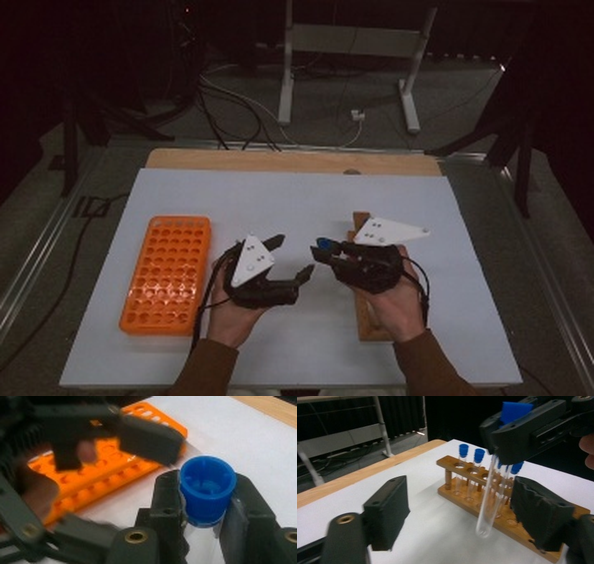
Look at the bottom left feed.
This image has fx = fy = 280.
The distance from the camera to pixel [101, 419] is 6.6 inches.
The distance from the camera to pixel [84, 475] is 13.6 inches.
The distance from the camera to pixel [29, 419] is 6.2 inches.
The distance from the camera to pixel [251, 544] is 2.8 inches.
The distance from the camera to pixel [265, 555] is 2.8 inches.
